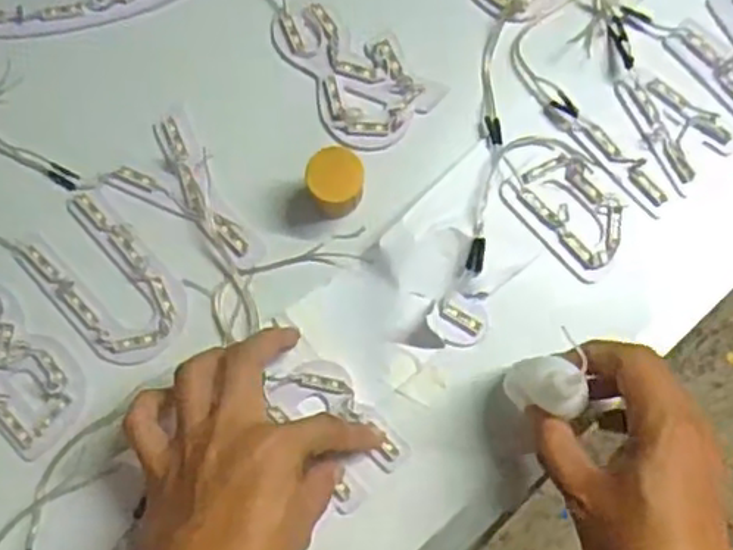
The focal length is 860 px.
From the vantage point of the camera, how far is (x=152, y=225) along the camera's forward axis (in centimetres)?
52.2

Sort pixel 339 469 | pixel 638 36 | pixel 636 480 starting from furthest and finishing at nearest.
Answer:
pixel 638 36, pixel 339 469, pixel 636 480

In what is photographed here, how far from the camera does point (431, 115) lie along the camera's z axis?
539mm

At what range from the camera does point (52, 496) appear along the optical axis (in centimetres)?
49.4

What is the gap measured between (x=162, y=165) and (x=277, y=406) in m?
0.17

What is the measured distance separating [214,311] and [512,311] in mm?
180

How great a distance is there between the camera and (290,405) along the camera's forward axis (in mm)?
508

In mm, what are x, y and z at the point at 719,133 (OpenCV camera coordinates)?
(221, -89, 538)

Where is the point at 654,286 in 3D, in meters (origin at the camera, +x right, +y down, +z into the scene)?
(0.175, 0.007, 0.522)

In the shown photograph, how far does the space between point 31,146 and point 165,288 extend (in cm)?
12.3

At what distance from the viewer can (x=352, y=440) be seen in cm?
47.4

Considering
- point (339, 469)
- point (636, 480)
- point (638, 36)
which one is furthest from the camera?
point (638, 36)

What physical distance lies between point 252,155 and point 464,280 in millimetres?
152

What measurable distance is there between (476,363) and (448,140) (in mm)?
140

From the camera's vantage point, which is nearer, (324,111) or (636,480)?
(636,480)

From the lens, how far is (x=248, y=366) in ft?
1.49

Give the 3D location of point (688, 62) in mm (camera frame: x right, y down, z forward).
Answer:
(206, -136, 549)

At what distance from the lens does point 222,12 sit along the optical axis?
0.55 metres

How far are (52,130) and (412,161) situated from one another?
22.3cm

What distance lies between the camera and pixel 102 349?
507 millimetres

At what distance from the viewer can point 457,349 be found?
1.689ft

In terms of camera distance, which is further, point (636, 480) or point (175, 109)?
point (175, 109)
